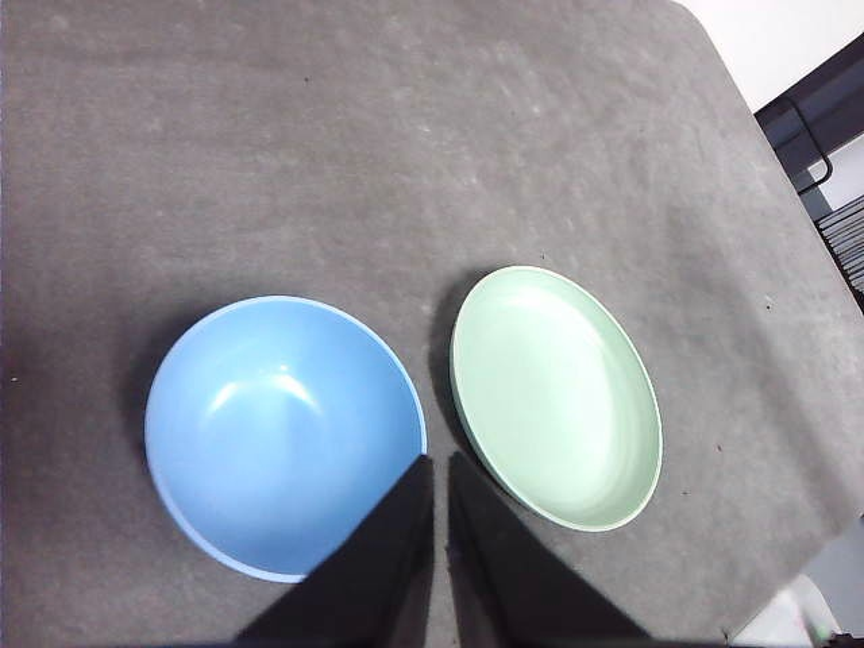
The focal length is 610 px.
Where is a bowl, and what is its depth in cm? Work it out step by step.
Pixel: (284, 421)
Edge pixels: (181, 528), (365, 325)
Size in pixels = √((365 − 181)² + (528 − 325)²) = 274 px
Real size ≈ 13.8 cm
Distance = focal length × real size / size in pixels = 610 × 13.8 / 274 = 30.7 cm
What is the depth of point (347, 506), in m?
0.328
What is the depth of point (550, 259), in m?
0.540
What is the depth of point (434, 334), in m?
0.430
